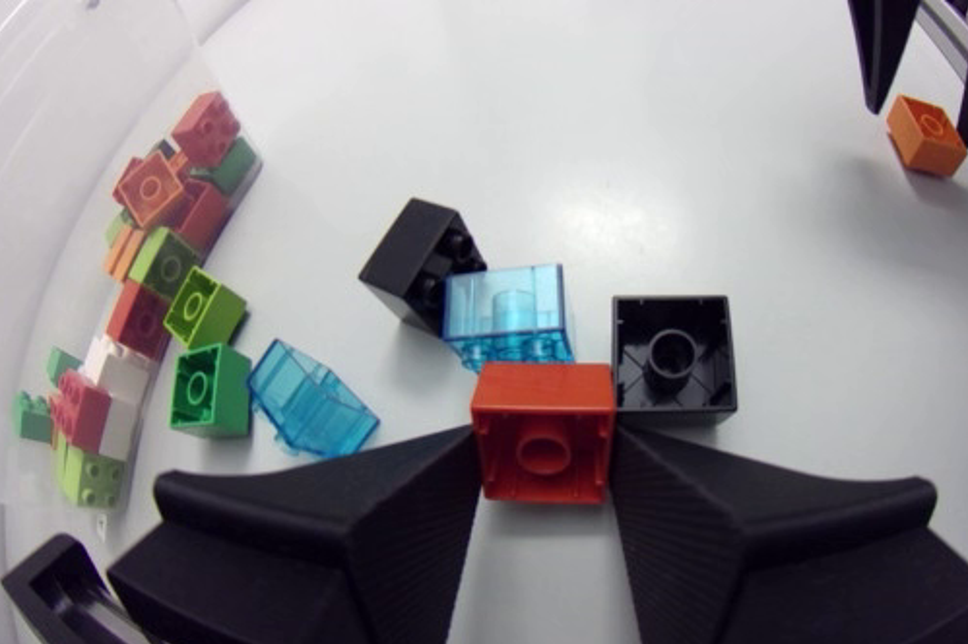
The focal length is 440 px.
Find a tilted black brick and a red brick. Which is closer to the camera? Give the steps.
Tilted black brick: pixel (423, 262), depth ≈ 12.1 cm
Red brick: pixel (546, 427), depth ≈ 9.5 cm
Comparison: 9.5 < 12.1
Closer: red brick
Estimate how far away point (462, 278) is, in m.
0.117
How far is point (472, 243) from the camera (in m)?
0.132
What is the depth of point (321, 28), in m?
0.293
